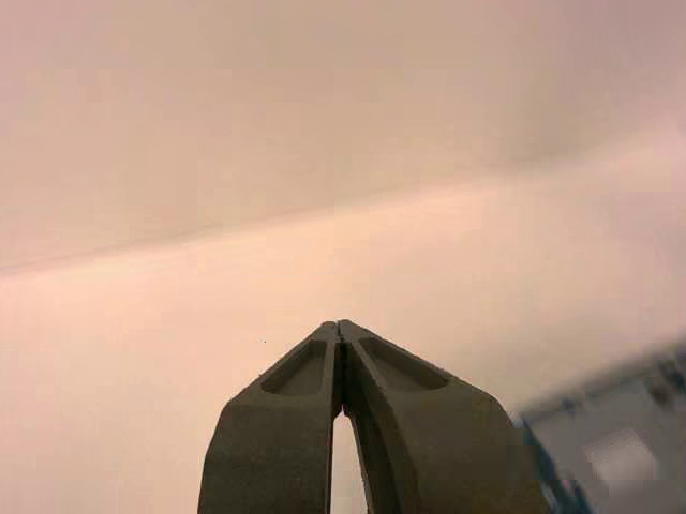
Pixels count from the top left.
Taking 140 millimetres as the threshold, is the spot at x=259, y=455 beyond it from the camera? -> no
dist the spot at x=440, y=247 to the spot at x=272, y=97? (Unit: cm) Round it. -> 30 centimetres
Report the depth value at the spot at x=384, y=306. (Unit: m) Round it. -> 0.58 metres
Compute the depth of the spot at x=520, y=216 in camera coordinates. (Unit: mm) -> 706 millimetres
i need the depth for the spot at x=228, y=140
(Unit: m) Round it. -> 0.57 metres
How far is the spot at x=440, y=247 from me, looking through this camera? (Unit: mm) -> 653 millimetres
